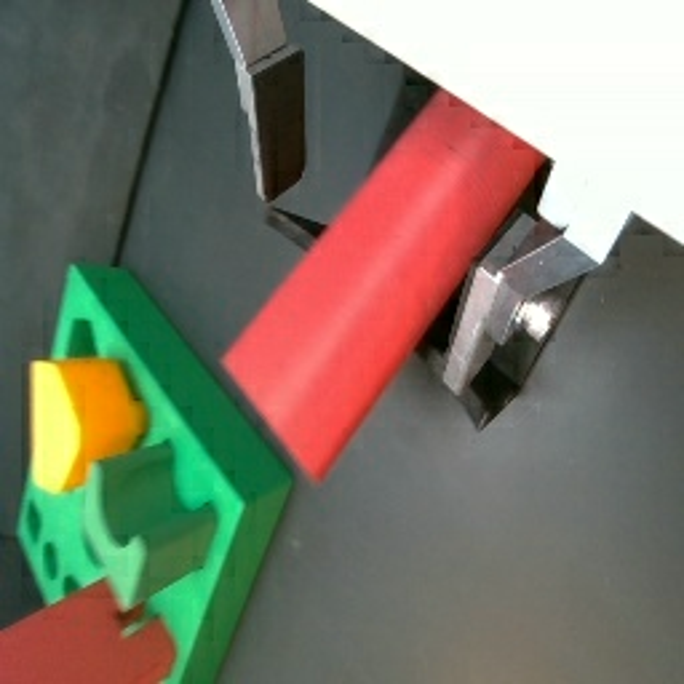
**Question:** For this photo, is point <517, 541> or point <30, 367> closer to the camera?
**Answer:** Point <517, 541>.

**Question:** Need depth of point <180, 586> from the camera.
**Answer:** 0.28m.

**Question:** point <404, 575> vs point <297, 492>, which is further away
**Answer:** Point <297, 492>.

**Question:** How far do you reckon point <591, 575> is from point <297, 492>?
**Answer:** 0.17m.

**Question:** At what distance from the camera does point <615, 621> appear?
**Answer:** 0.19m.

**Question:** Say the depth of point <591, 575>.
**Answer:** 0.20m.

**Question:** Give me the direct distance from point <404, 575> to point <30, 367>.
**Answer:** 0.39m.

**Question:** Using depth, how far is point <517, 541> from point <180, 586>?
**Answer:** 0.21m.

